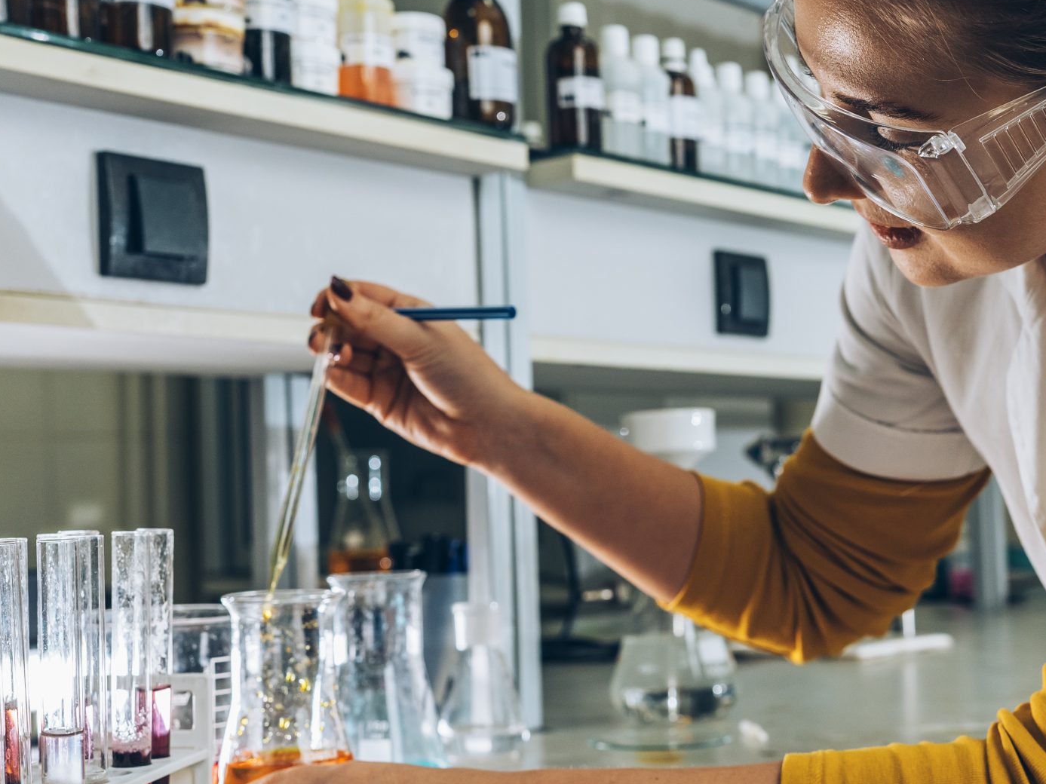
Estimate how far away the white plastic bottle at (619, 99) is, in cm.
160.0
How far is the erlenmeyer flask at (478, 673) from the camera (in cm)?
128.9
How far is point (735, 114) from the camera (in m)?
1.82
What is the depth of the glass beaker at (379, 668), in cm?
109.9
